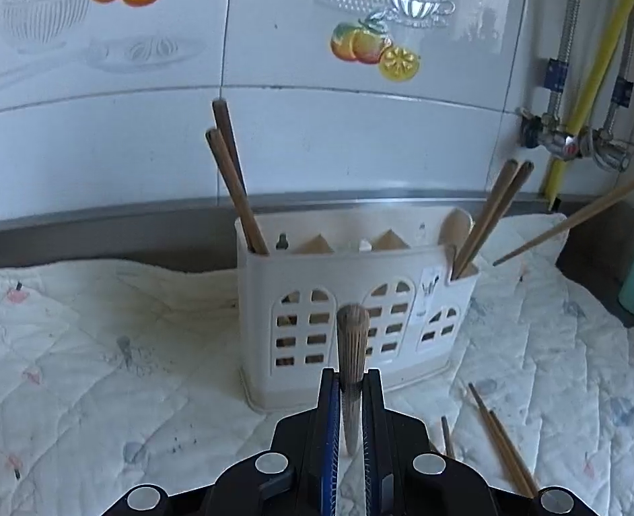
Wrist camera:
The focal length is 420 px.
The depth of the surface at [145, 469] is 0.251 meters.
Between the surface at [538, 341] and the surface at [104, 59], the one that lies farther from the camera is the surface at [538, 341].
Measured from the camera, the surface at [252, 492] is 0.064 meters away.
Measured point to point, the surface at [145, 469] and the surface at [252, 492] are 0.244 meters apart.
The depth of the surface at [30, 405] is 0.276 meters.
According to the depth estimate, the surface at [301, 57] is 0.355 meters from the camera.
